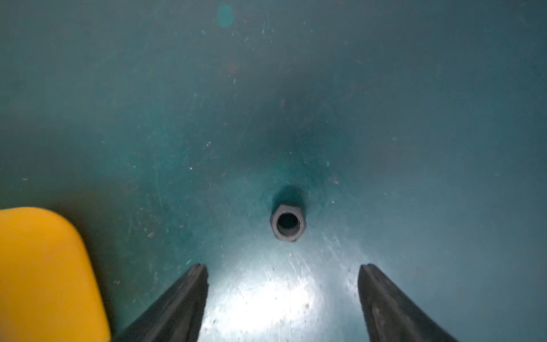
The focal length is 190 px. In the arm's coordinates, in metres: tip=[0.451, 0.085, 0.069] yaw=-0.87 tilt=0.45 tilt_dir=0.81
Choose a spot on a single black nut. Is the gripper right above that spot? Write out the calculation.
Single black nut: pixel (288, 222)
Spot straight below the gripper: (280, 243)
Offset right in the image ~ 0.005 m
Offset up in the image ~ 0.012 m
Image right, in the arm's axes = (cos(yaw), sin(yaw)) = (cos(-0.87), sin(-0.87)) = (0.645, -0.764)
Image up, in the arm's axes = (-sin(yaw), cos(yaw)) = (0.764, 0.645)
Move = offset right * image right + offset up * image up = 0.005 * (0.645, -0.764) + 0.012 * (0.764, 0.645) = (0.012, 0.004) m
Goal = tip + move = (0.451, 0.085) + (0.012, 0.004) = (0.463, 0.089) m
Distance to move = sqrt(0.012**2 + 0.004**2) = 0.013 m
Lined up (within 0.02 m)? 0.013 < 0.02, so yes
